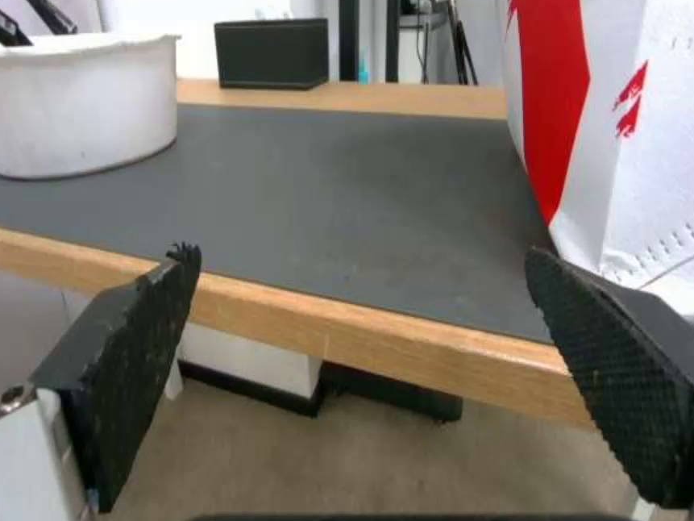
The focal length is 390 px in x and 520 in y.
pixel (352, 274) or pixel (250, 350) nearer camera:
pixel (352, 274)
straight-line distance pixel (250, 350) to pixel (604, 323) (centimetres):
121
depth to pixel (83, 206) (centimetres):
36
